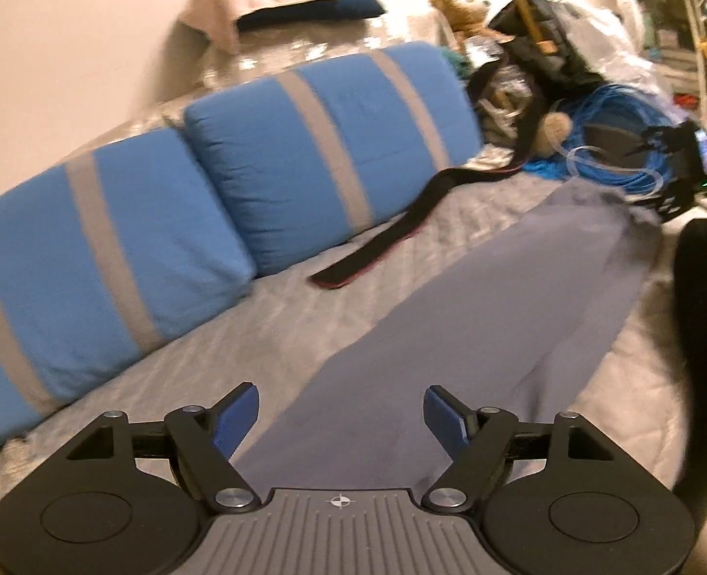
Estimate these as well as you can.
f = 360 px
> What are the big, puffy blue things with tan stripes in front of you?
They are cushions.
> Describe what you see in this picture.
My gripper is over a quilted, light-coloured cover with a long grey piece of fabric spread on it, blue cushions with tan stripes behind, a dark strap, and a clutter of items including a coil of blue cable at the far end.
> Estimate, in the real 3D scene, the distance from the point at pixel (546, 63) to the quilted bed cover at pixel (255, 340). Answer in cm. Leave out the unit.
87.5
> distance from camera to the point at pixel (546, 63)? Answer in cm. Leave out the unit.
65.5
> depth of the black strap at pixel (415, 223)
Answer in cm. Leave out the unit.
60.4
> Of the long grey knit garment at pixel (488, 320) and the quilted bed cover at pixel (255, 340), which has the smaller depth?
long grey knit garment
